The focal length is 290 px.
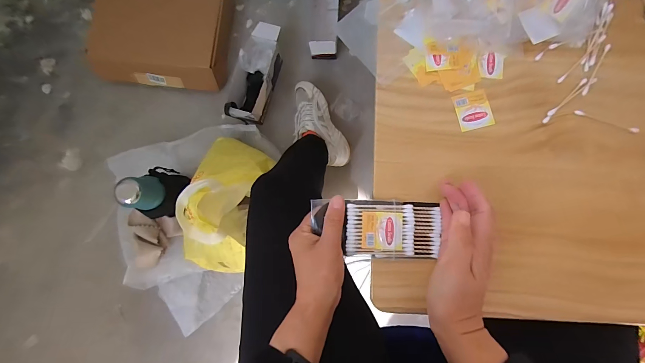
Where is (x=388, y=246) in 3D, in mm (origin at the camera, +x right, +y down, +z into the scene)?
(70, 69, 312)

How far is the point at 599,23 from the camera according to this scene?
34.1 centimetres

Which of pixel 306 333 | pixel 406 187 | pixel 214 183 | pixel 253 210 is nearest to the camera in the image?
pixel 306 333

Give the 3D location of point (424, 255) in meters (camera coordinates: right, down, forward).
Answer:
(0.109, 0.078, 0.312)

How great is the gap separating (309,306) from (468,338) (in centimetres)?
13.6

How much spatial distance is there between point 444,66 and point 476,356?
0.959 ft

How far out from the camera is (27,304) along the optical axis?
2.900ft

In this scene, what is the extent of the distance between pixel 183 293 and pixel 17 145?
0.729 m

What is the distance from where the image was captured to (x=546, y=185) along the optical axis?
13.12 inches

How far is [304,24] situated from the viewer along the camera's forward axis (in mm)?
918

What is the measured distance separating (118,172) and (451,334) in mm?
975

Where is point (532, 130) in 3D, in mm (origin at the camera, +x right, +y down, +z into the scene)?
(236, -57, 330)

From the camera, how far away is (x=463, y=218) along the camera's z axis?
25.2cm

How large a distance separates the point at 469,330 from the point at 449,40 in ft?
0.993

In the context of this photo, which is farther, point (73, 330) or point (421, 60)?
point (73, 330)

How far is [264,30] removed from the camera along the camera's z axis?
0.816 metres

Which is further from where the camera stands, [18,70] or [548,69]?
[18,70]

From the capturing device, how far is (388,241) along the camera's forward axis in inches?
12.27

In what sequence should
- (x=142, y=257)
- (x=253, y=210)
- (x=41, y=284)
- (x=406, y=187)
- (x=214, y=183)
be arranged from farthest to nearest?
(x=41, y=284) → (x=142, y=257) → (x=214, y=183) → (x=253, y=210) → (x=406, y=187)

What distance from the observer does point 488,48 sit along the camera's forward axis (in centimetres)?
34.4

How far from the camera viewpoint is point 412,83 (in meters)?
0.340

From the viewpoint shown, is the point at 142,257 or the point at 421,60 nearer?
the point at 421,60

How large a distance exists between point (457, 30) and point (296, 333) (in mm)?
364
